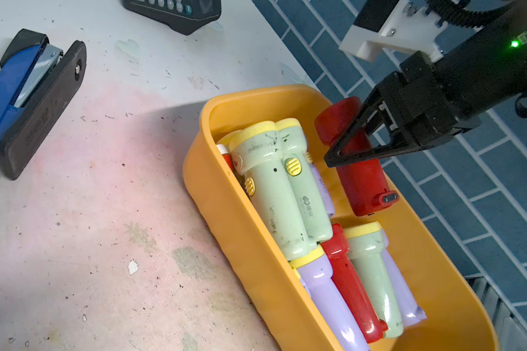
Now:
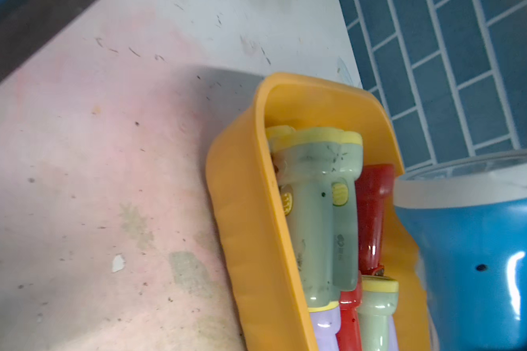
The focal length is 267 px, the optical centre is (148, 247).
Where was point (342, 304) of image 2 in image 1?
[331, 254]
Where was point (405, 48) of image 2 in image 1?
[336, 37]
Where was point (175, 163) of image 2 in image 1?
[160, 184]
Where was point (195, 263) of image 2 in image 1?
[195, 253]
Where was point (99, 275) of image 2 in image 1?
[121, 279]
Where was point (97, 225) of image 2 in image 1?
[110, 243]
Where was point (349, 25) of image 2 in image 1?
[282, 35]
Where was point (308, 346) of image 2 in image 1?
[291, 283]
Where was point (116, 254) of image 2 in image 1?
[130, 260]
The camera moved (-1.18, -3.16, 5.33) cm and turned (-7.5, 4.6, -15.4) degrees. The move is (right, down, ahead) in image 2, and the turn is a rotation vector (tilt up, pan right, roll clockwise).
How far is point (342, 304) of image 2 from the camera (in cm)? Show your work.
Same point in image 1: (331, 254)
Lens distortion: small
Without the rotation = (331, 254) rotated by (7.5, -4.6, 15.4) degrees = (297, 263)
Shift in x = 297 − 342 = -45 px
Pixels from centre = 297 − 148 = 149 px
Depth = (focal length × move right − pixels from centre × move ahead) / shift = (267 × (-1.18) − 149 × 5.33) / (-45) = (-315.06 − 794.17) / (-45) = -1109.23 / (-45) = 24.6 cm
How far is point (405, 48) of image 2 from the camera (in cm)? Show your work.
Same point in image 1: (336, 37)
Lens distortion: small, but non-square pixels can throw off triangulation
Estimated depth ≈ 45.8 cm
